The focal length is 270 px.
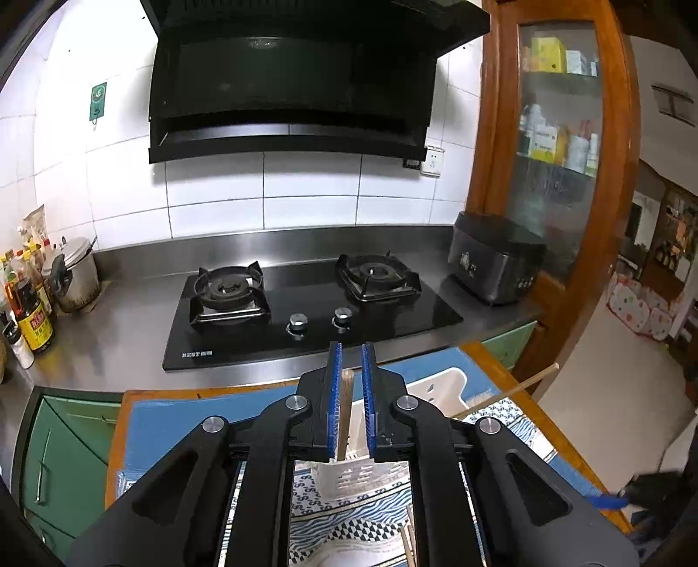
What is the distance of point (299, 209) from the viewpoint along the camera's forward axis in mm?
872

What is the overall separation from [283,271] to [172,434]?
619mm

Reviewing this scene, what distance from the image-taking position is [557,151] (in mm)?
673

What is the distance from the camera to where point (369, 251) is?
3.330ft

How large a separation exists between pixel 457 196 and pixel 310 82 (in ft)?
2.50

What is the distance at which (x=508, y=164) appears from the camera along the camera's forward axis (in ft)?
2.89

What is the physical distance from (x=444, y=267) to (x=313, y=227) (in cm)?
51.4

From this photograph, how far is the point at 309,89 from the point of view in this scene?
609 mm

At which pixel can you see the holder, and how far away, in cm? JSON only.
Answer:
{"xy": [436, 388], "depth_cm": 30.5}

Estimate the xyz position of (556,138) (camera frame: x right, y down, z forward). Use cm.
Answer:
(74.5, -52.3, 66.2)

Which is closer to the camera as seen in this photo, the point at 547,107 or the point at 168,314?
the point at 168,314

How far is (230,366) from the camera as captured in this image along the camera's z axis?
48.3 centimetres

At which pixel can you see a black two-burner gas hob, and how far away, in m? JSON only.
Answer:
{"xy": [305, 305], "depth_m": 0.699}

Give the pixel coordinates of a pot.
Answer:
[78, 279]

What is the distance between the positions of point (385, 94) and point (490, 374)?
821 millimetres

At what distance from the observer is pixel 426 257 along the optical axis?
106.5cm

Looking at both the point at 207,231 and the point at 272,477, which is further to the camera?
the point at 207,231

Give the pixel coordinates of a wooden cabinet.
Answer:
[610, 218]

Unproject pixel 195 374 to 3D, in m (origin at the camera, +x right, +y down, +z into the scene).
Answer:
(-0.310, 0.184, 0.447)

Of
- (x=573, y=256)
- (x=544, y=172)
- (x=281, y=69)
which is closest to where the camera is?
(x=281, y=69)

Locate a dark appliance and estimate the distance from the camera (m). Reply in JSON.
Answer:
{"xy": [496, 265], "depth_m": 0.704}

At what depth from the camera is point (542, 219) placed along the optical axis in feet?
2.65
